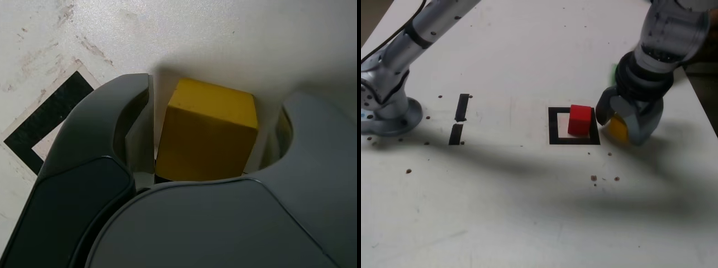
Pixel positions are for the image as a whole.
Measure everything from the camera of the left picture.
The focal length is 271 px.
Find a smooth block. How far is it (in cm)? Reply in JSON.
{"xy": [207, 135], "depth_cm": 11.4}
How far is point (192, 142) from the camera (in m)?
0.12
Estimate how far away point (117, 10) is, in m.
0.14
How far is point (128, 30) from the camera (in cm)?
14.7
